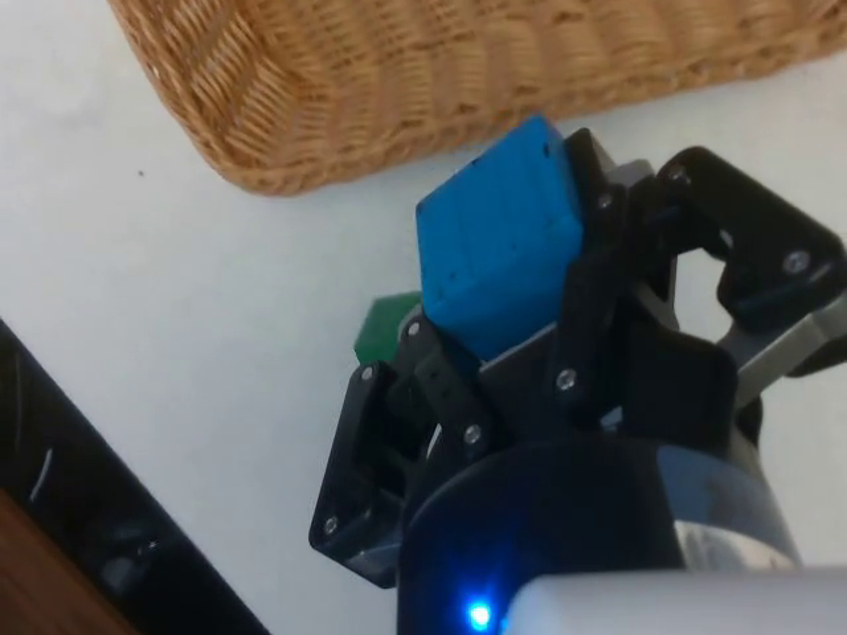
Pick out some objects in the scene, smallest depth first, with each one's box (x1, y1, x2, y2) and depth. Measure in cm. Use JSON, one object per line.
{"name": "wicker basket", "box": [111, 0, 847, 194], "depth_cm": 39.3}
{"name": "green block", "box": [355, 291, 421, 365], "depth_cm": 43.0}

